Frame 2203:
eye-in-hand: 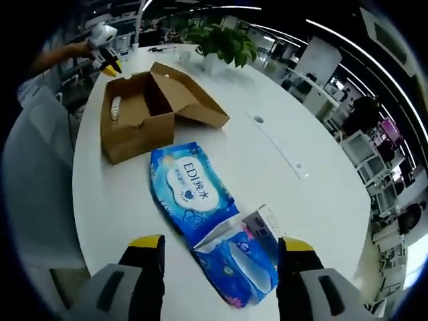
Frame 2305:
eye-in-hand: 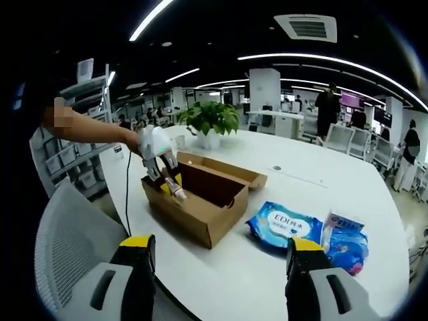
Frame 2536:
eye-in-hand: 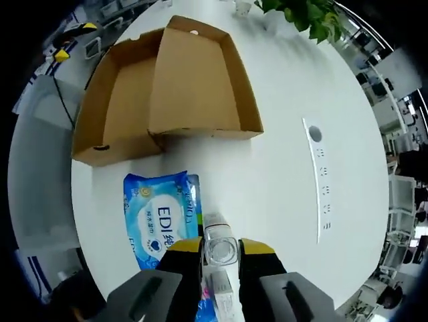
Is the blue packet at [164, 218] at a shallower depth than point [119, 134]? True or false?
true
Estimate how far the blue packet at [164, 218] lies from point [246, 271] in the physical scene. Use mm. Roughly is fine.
153 mm
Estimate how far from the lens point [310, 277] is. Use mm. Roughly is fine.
224 mm
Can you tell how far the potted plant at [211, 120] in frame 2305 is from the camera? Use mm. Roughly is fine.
752 mm
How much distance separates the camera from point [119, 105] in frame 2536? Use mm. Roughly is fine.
226 mm
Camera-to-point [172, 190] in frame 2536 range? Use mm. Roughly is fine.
189 mm
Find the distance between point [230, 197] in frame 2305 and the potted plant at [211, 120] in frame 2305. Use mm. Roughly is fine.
517 mm
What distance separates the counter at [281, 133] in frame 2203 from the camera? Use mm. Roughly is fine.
469 mm
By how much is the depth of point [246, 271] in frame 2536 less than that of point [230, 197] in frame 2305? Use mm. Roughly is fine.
322 mm
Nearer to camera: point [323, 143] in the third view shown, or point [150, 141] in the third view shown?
point [150, 141] in the third view shown
